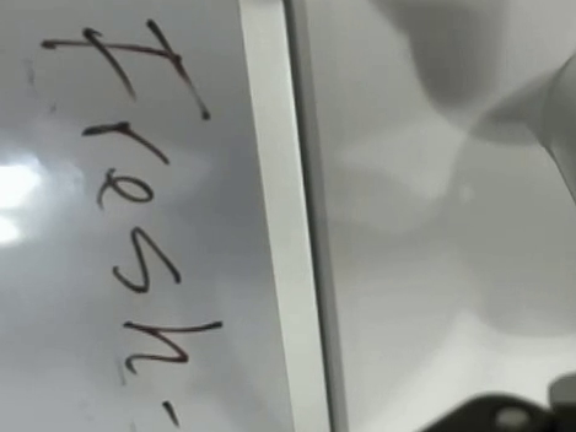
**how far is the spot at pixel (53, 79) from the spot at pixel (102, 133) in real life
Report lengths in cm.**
1.8 cm

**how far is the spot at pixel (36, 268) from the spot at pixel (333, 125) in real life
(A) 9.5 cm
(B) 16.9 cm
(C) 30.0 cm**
A

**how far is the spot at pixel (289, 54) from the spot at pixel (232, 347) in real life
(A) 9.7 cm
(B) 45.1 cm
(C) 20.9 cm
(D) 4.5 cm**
A

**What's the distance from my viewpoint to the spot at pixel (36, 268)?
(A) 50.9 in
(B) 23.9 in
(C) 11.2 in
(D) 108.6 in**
C

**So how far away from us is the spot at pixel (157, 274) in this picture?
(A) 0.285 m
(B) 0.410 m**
A

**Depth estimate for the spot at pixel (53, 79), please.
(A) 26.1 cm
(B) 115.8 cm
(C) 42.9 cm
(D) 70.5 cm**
A

